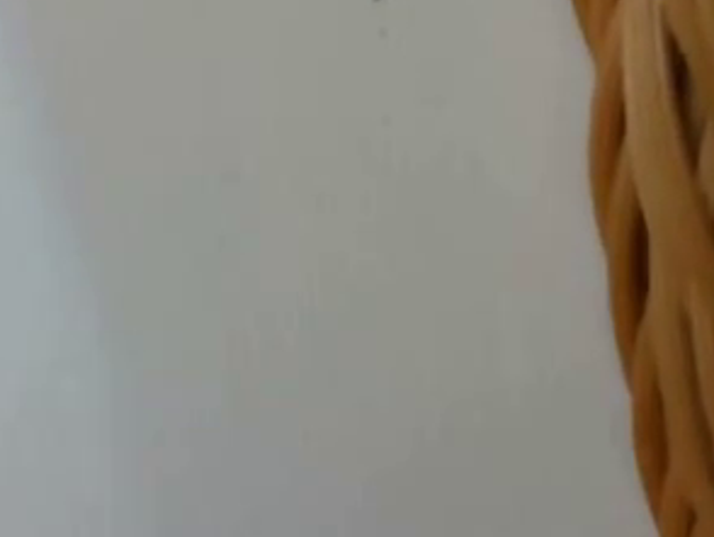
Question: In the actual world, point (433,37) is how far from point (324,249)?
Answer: That's roughly 0.021 metres.

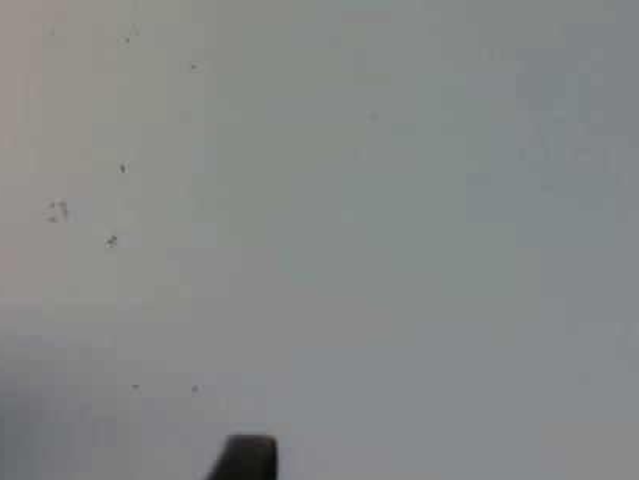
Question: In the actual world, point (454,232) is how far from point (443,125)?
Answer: That's roughly 0.086 metres.

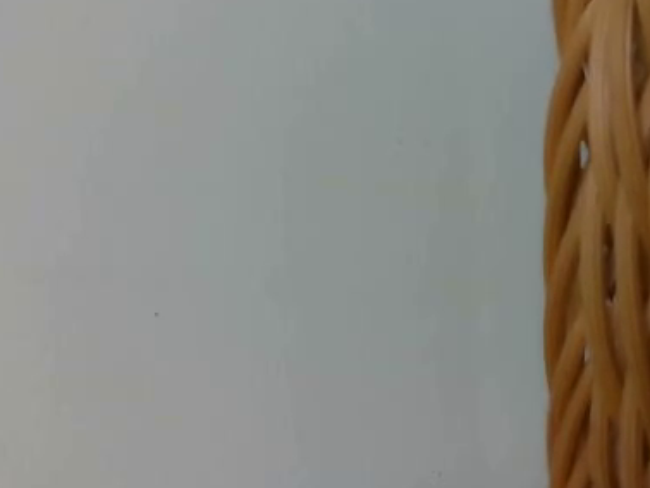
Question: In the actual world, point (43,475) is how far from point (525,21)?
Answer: That's roughly 0.159 metres.

